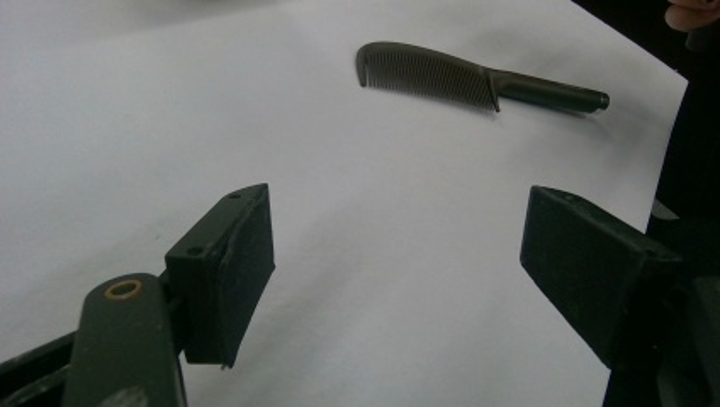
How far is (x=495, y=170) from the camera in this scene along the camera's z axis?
0.238 metres

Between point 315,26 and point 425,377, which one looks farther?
point 315,26

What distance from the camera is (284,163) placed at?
186 millimetres

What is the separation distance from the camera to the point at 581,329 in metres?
0.084

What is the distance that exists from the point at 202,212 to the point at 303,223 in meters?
0.043

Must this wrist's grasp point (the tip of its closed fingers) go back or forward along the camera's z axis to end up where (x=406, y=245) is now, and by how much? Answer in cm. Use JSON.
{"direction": "forward", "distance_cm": 7.0}

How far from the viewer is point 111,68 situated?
18.3 centimetres

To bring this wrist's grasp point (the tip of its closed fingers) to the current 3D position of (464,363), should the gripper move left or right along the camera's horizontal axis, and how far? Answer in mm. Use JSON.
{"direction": "right", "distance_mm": 35}

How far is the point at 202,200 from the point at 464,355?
13.2 centimetres

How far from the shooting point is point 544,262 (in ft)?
0.317

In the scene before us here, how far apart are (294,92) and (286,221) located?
0.294ft

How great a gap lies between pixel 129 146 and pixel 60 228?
45 mm

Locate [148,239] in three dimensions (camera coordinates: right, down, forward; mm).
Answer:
(-82, 14, 142)

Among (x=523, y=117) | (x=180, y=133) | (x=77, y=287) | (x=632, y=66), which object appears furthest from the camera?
(x=632, y=66)

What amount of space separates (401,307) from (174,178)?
115 mm

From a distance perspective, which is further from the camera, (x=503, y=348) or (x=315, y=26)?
(x=315, y=26)

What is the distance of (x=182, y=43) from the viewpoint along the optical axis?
21.0 centimetres

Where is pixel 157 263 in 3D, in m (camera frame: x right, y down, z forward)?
(-0.076, 0.023, 0.138)

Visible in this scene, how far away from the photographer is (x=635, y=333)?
0.073 metres

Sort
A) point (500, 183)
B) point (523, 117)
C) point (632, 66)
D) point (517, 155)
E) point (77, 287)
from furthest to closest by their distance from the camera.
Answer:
point (632, 66) → point (523, 117) → point (517, 155) → point (500, 183) → point (77, 287)

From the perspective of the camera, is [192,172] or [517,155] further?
[517,155]

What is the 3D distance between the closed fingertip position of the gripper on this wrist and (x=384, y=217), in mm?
76

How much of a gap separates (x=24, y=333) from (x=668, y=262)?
0.171m

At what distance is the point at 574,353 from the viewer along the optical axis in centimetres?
18.0

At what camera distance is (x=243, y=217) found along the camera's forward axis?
0.260 feet

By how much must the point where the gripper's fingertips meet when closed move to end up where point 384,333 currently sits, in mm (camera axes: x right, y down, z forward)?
(0, 52, 41)

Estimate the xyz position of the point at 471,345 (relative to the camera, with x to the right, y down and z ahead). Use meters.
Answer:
(0.049, 0.063, 0.164)
